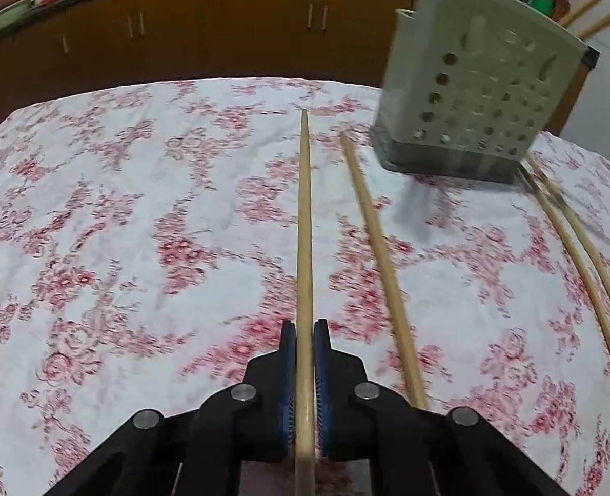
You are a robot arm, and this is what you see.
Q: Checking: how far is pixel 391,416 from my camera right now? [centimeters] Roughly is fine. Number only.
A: 7
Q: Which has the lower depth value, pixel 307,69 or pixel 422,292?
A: pixel 422,292
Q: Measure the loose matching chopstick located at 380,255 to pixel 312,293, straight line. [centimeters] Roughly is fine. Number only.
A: 4
